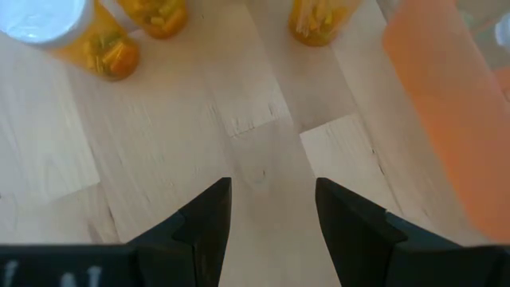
[request] How far does the hand need to go straight ahead to be even with the white cap @ (45,23)?
[reply] 33mm.
[request] In gripper-forward terms, how far away is the bottle @ (72,28) from the tips?
[reply] 34mm.
[request] The bottle @ (72,28) — how much sideways and how much up or down to line up?
[reply] Left by 94mm, up by 64mm.
[request] Checking alignment with the white cap @ (45,23): does the arm go left or right?
[reply] Left.
